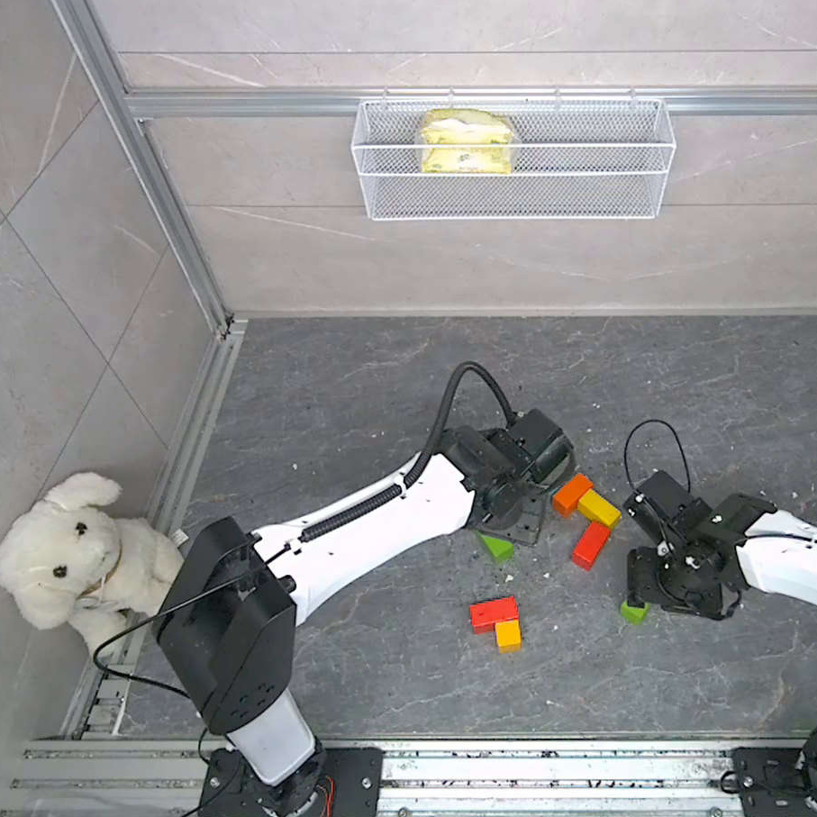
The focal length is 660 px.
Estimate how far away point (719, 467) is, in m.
1.02
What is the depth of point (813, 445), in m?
1.05
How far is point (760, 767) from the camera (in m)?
0.76
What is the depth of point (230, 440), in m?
1.06
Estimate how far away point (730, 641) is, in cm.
85.6
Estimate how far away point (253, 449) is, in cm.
105.1
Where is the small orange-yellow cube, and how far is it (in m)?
(509, 636), 0.836 m
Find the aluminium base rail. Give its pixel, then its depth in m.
(92, 809), 0.736 m
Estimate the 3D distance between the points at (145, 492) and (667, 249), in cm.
96.3
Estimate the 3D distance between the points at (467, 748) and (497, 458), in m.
0.41
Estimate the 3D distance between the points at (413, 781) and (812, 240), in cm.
103.5
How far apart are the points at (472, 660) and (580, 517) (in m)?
0.25
